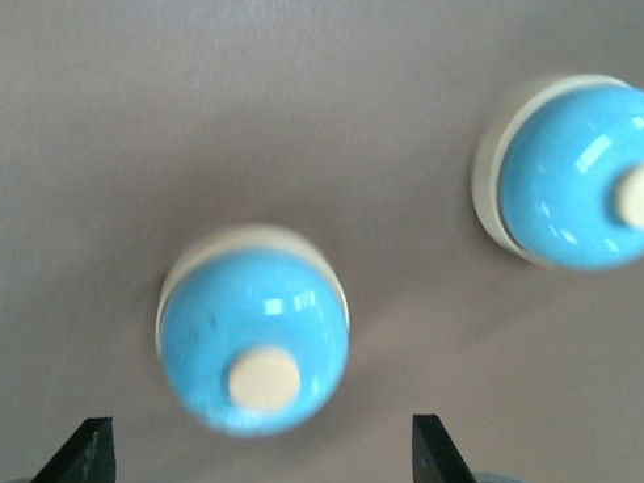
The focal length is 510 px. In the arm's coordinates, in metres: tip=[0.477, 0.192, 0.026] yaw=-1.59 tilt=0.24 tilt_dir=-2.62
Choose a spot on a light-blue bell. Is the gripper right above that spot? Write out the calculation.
Light-blue bell: pixel (584, 176)
Spot straight below the gripper: (258, 382)
Error right in the picture: about 0.092 m
Error up in the picture: about 0.080 m
Picture right, in the arm's axes = (cos(yaw), sin(yaw)) = (cos(-1.59), sin(-1.59)) = (-0.019, -1.000)
Picture up, in the arm's axes = (-sin(yaw), cos(yaw)) = (1.000, -0.019)
Move = error right * picture right + error up * picture up = 0.092 * (-0.019, -1.000) + 0.080 * (1.000, -0.019) = (0.078, -0.094) m
Goal = tip + move = (0.477, 0.192) + (0.078, -0.094) = (0.555, 0.098) m
Distance to move = sqrt(0.078^2 + (-0.094)^2) = 0.122 m
Lined up (within 0.02 m)? 0.122 >= 0.02, so no
